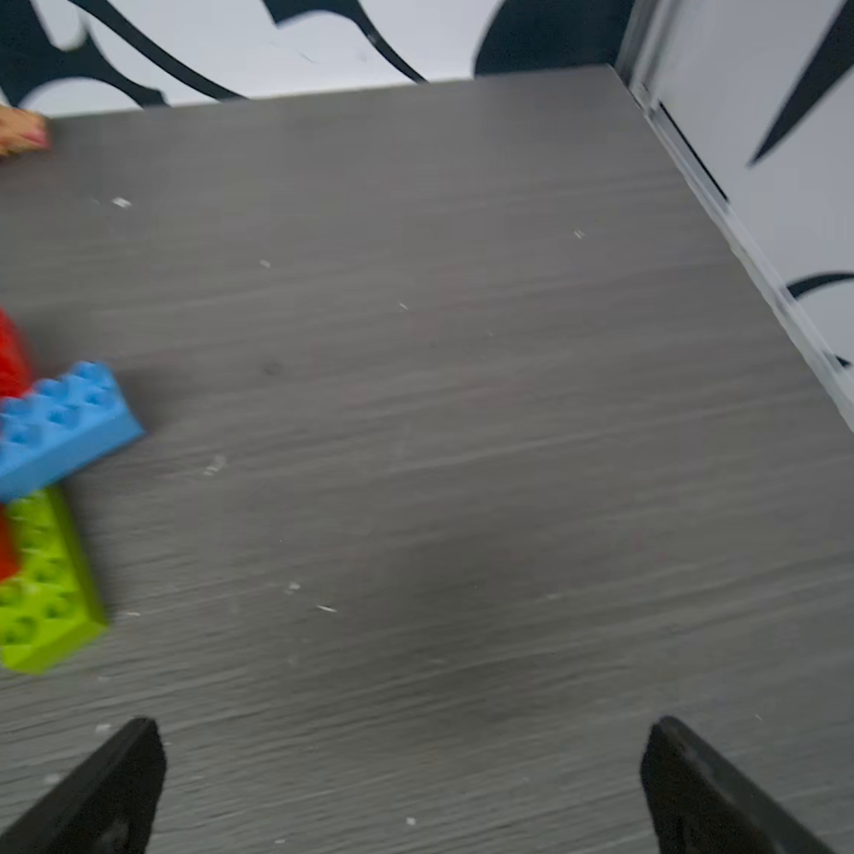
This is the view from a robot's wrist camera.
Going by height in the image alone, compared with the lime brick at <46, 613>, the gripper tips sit lower.
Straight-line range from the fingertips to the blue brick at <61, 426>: 0.207m.
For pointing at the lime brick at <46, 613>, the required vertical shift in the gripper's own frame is down.
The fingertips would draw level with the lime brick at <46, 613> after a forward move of 0.093m.
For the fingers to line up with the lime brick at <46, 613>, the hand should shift 0.150m left.
